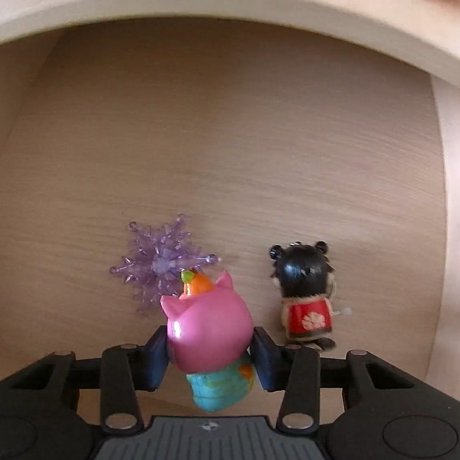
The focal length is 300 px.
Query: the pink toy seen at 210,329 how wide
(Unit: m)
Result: About 0.034 meters.
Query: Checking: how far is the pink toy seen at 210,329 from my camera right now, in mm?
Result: About 109 millimeters.
